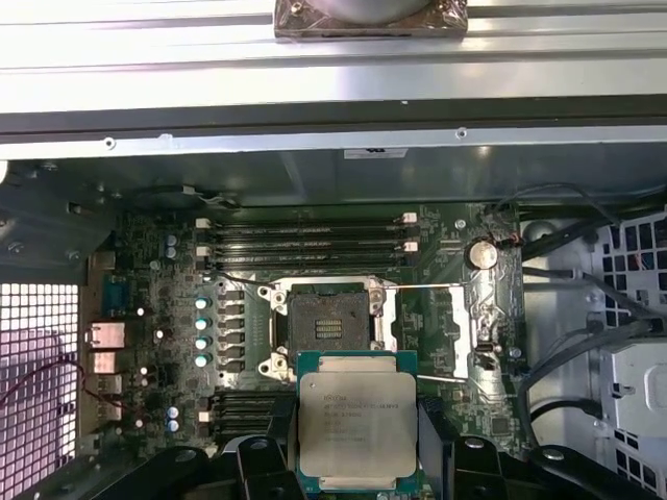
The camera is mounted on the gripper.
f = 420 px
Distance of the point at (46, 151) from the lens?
0.163 m.
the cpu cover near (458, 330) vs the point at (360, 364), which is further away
The cpu cover near (458, 330).
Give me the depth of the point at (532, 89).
0.331 m.
